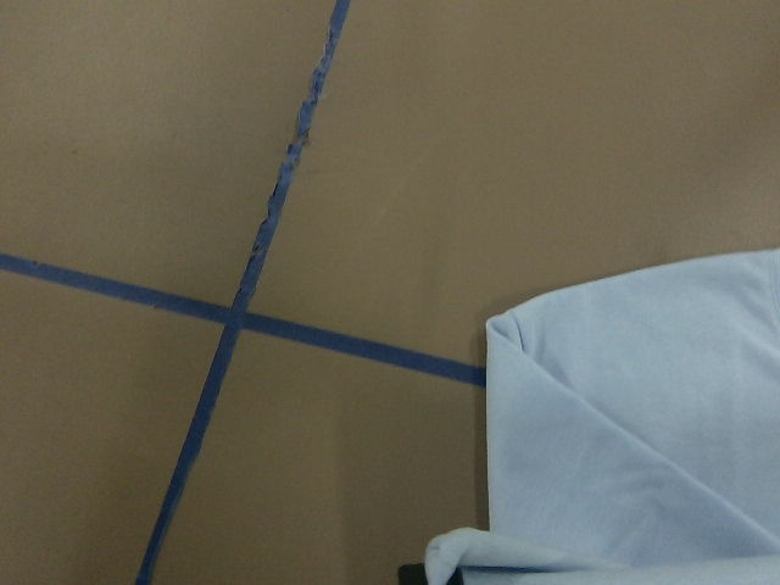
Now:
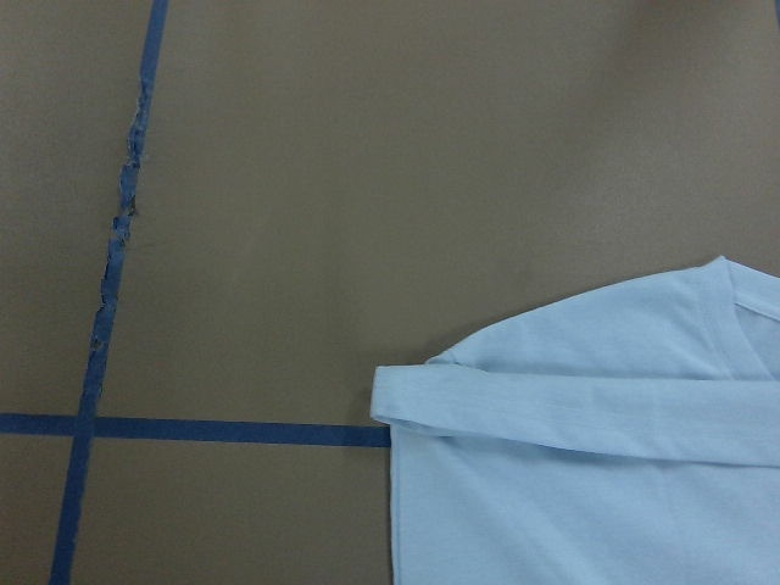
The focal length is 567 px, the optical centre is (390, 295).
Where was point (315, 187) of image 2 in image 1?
[471, 142]
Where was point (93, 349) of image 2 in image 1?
[253, 253]
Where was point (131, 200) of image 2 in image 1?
[305, 131]
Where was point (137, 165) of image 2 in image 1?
[315, 101]
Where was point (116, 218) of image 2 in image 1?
[290, 145]
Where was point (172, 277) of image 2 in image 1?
[330, 203]
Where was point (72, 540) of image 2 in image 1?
[209, 411]
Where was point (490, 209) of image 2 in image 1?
[640, 187]
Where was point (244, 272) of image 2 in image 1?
[393, 209]
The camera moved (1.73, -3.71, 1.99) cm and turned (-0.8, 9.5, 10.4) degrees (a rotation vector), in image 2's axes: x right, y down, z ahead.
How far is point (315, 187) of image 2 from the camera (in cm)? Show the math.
In image 1: (471, 142)
Lens distortion: small
Without the rotation = (471, 142) rotated by (0.8, -9.5, -10.4) degrees = (348, 131)
Disparity in y = 131 - 187 = -56 px
Pixels from centre = 131 - 295 = -164 px
Depth = (focal length * move down - pixels from centre * move ahead) / disparity = (567 * (-3.71) - (-164) * 1.99) / (-56) = (-2103.57 - (-326.36)) / (-56) = -1777.21 / (-56) = 31.7 cm
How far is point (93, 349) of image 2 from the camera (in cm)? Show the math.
In image 1: (253, 253)
Lens distortion: small
Without the rotation = (253, 253) rotated by (0.8, -9.5, -10.4) degrees = (142, 278)
Disparity in y = 278 - 349 = -71 px
Pixels from centre = 278 - 295 = -17 px
Depth = (focal length * move down - pixels from centre * move ahead) / disparity = (567 * (-3.71) - (-17) * 1.99) / (-71) = (-2103.57 - (-33.83)) / (-71) = -2069.74 / (-71) = 29.2 cm
